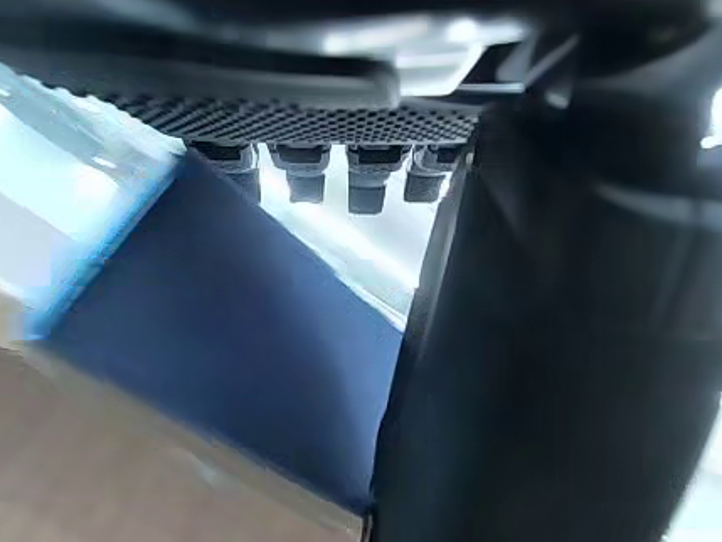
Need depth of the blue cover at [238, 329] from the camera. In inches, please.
approx. 3.3 inches
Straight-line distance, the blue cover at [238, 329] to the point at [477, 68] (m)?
approx. 0.054 meters
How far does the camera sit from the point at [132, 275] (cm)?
approx. 7.8 centimeters
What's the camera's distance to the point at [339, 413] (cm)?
approx. 9.1 centimeters
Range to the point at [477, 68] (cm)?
approx. 5.5 centimeters
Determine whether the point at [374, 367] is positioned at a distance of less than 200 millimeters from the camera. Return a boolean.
true
